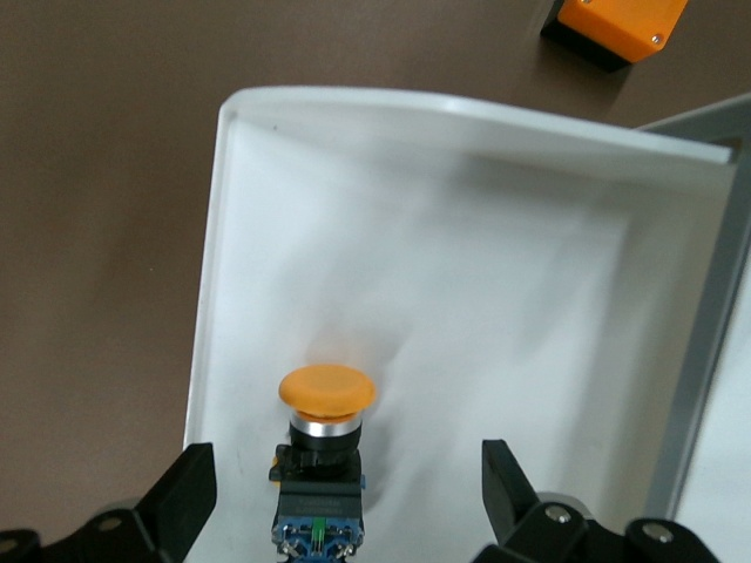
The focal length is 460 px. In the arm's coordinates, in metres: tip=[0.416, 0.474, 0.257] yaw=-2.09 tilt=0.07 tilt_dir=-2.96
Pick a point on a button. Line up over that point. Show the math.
Button: pixel (320, 458)
Spot straight below the gripper: (348, 435)
Error right in the image ≈ -0.010 m
Error up in the image ≈ -0.008 m
Image right, in the arm's axes = (cos(yaw), sin(yaw)) = (cos(-2.09), sin(-2.09)) = (-0.496, -0.868)
Image up, in the arm's axes = (-sin(yaw), cos(yaw)) = (0.868, -0.496)
Move = error right × image right + error up × image up = -0.010 × (-0.496, -0.868) + (-0.008) × (0.868, -0.496) = (-0.002, 0.013) m
Target = tip + move = (0.416, 0.474) + (-0.002, 0.013) = (0.414, 0.487) m
Distance to move = √((-0.002)² + 0.013²) = 0.013 m
Lined up to begin with (within 0.02 m)? 0.013 < 0.02, so yes
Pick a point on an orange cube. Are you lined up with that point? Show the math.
Orange cube: pixel (616, 24)
Spot straight below the gripper: (348, 435)
Error right in the image ≈ 0.202 m
Error up in the image ≈ 0.217 m
Image right, in the arm's axes = (cos(yaw), sin(yaw)) = (cos(-2.09), sin(-2.09)) = (-0.496, -0.868)
Image up, in the arm's axes = (-sin(yaw), cos(yaw)) = (0.868, -0.496)
Move = error right × image right + error up × image up = 0.202 × (-0.496, -0.868) + 0.217 × (0.868, -0.496) = (0.088, -0.283) m
Target = tip + move = (0.416, 0.474) + (0.088, -0.283) = (0.504, 0.191) m
Distance to move = √(0.088² + (-0.283)²) = 0.296 m
Lined up (within 0.02 m)? 0.296 ≥ 0.02, so no
